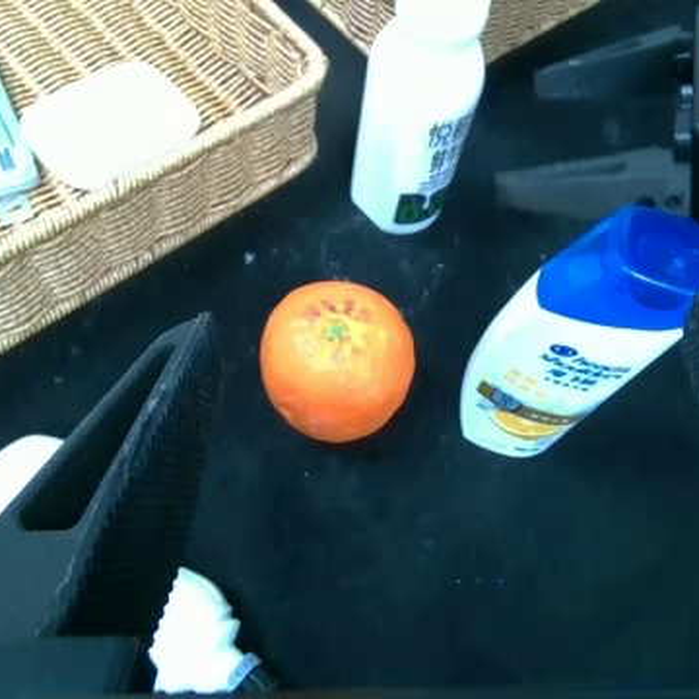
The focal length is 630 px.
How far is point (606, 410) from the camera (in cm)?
35.1
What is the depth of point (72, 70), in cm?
39.0
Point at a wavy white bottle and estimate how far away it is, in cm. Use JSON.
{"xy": [428, 66], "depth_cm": 28.8}
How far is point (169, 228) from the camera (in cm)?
33.9
